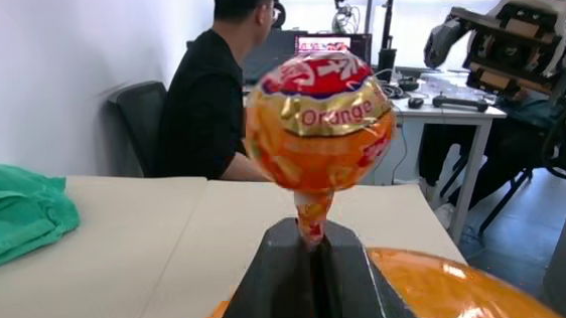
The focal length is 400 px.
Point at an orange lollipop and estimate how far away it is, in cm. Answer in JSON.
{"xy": [321, 116], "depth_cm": 7.3}
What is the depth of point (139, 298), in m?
0.447
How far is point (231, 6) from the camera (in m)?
1.060
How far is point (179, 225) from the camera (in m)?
0.599
